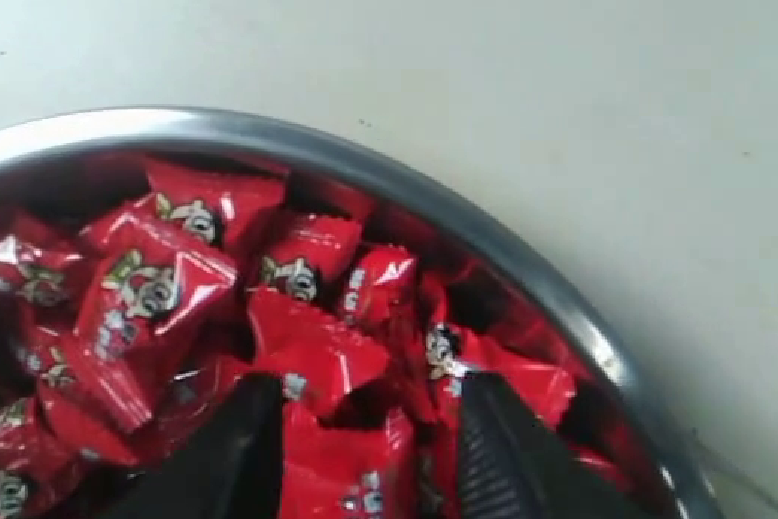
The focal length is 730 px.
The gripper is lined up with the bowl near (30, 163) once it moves 7 centimetres left and 3 centimetres up.
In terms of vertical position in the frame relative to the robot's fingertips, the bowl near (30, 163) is further up.
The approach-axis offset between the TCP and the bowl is 5 centimetres.
